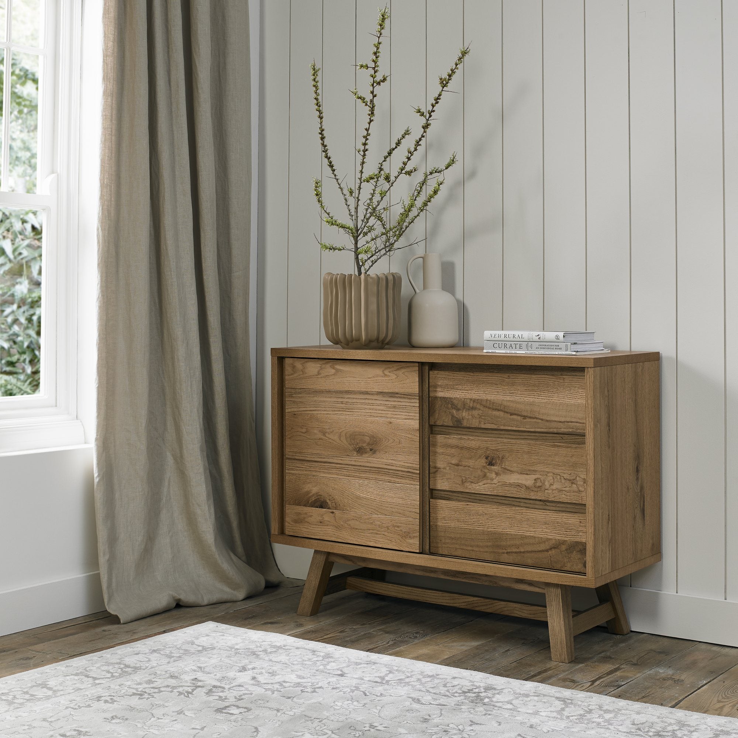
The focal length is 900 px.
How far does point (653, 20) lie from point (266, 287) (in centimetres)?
145

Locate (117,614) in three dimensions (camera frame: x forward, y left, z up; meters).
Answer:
(2.46, 0.69, -0.67)

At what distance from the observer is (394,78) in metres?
2.77

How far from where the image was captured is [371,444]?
2.41 meters

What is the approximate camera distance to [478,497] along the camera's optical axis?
7.36 ft

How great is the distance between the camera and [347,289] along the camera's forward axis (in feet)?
8.21

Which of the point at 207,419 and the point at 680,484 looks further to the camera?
the point at 207,419

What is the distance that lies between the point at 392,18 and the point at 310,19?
0.32 metres

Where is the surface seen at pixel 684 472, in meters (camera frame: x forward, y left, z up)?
(2.31, -0.81, -0.27)

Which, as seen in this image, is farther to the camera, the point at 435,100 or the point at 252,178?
the point at 252,178

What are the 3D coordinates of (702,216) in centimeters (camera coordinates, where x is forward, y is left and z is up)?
(227, -85, 39)

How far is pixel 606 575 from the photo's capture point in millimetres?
2109

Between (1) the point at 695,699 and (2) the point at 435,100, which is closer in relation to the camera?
(1) the point at 695,699

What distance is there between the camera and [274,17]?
9.93 feet

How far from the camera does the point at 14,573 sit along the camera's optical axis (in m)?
2.40

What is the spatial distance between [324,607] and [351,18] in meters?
1.84

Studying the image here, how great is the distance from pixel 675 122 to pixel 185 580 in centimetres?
187

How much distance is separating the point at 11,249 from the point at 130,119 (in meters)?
0.50

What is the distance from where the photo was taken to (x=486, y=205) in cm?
260

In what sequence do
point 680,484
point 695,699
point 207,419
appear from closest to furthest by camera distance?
1. point 695,699
2. point 680,484
3. point 207,419

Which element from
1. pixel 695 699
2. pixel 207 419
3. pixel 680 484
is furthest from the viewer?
pixel 207 419

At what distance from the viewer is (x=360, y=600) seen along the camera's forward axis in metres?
2.73

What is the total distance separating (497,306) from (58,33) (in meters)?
1.50
